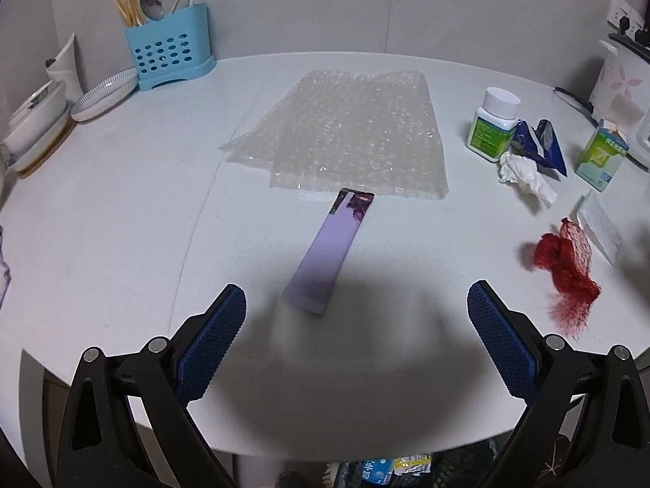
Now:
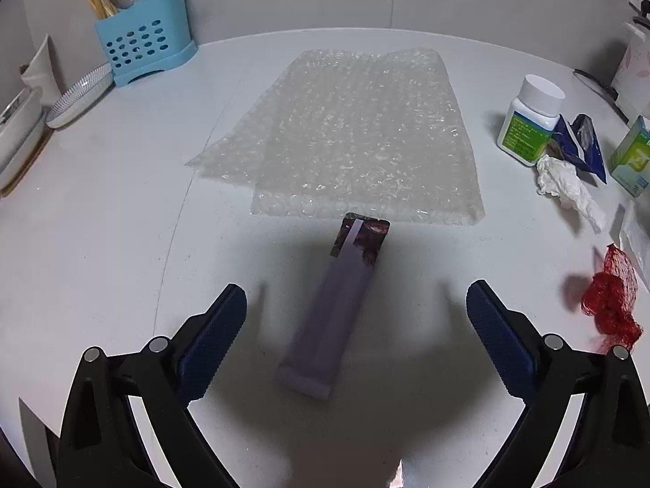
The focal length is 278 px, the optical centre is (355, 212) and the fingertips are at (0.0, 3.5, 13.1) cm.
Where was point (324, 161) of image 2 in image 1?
[326, 152]
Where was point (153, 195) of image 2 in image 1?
[186, 172]
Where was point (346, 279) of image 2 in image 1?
[340, 229]
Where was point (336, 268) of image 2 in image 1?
[332, 221]
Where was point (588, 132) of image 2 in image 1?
[549, 134]
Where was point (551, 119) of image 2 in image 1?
[509, 121]
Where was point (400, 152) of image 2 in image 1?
[384, 147]
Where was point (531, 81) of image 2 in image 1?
[491, 92]
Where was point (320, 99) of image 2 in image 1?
[324, 108]
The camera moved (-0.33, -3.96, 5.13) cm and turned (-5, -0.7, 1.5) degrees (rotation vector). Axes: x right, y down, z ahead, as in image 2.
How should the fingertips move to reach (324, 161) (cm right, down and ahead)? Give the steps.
Match in image 1: (326, 152)
Lens distortion: small
Without the rotation = (326, 152) rotated by (5, 0.7, -1.5) degrees = (327, 127)
Disparity in y = 127 - 161 = -34 px
Pixels from centre = 127 - 212 = -85 px
Depth = (focal length * move down - pixels from centre * move ahead) / disparity = (278 * (-3.96) - (-85) * 5.13) / (-34) = (-1100.88 - (-436.05)) / (-34) = -664.83 / (-34) = 19.6 cm
Right of the camera = (x - centre x) * depth / focal length = (324 - 355) * 19.6 / 278 = -2.2 cm
Down from the camera = (y - centre y) * depth / focal length = (161 - 212) * 19.6 / 278 = -3.6 cm
From the fingertips = (right, down, depth) - fingertips = (-2.2, -3.6, 19.6) - (0.0, 3.5, 13.1) = (-2.2, -7.1, 6.5) cm
Between the fingers? no
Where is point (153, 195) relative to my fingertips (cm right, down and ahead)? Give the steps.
Match in image 1: (186, 172)
Lens distortion: too large to triangulate
Depth by eye: about 17.4 cm
Right of the camera: about -15.7 cm
Down from the camera: about -1.3 cm
From the fingertips = (right, down, depth) - fingertips = (-15.7, -1.3, 17.4) - (0.0, 3.5, 13.1) = (-15.7, -4.8, 4.3) cm
Between the fingers? no
